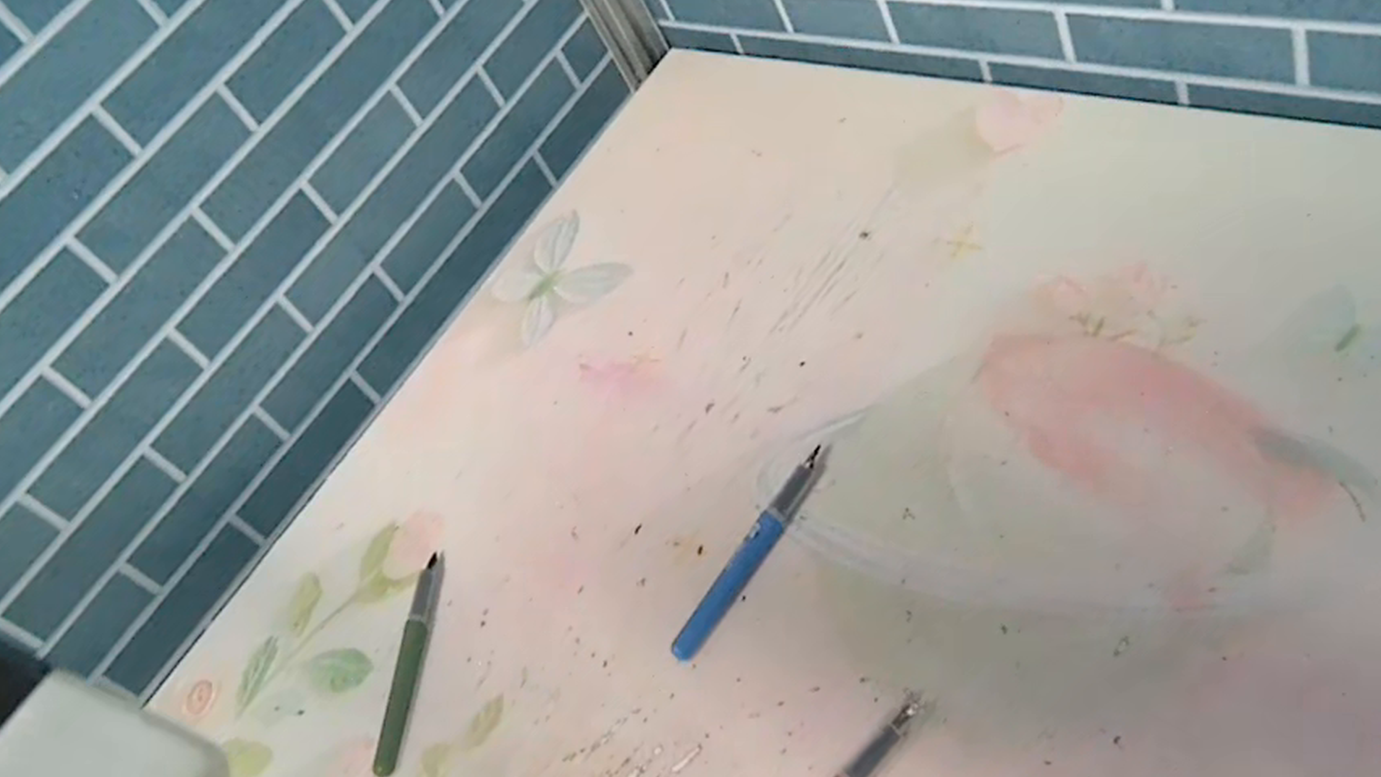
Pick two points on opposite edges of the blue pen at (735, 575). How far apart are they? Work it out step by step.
True size ≈ 12.5 cm
Edge pixels: (677, 659), (825, 448)
Apparent size = √((825 - 677)² + (659 - 448)²) = 258 px
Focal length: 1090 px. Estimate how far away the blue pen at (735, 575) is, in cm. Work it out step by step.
Distance = focal length × true size / apparent size = 1090 × 12.5 / 258 = 52.8 cm
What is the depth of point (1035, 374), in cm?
53.8
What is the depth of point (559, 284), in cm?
75.6
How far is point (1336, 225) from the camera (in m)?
0.512
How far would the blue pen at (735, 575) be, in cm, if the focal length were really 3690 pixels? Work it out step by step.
Distance = focal length × true size / apparent size = 3690 × 12.5 / 258 = 178.8 cm
